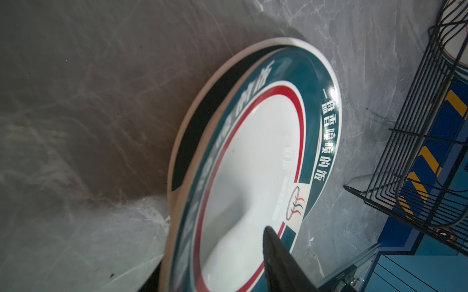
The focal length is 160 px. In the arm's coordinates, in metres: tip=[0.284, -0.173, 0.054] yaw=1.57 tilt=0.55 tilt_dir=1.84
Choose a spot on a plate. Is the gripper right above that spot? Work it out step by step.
Plate: pixel (273, 171)
Where the gripper would land: (198, 196)
Gap right in the picture ≈ 0.069 m
Gap up in the picture ≈ 0.006 m
Picture right, in the arm's axes = (cos(yaw), sin(yaw)) = (cos(1.57), sin(1.57)) = (0.001, 1.000)
Picture up, in the arm's axes = (-sin(yaw), cos(yaw)) = (-1.000, 0.001)
Move = gap right * picture right + gap up * picture up = 0.069 * (0.001, 1.000) + 0.006 * (-1.000, 0.001) = (-0.006, 0.069) m
Target = tip + move = (0.284, -0.173) + (-0.006, 0.069) = (0.278, -0.104) m
Distance to move = sqrt((-0.006)^2 + 0.069^2) = 0.069 m
Lined up (within 0.02 m)? 0.069 >= 0.02, so no
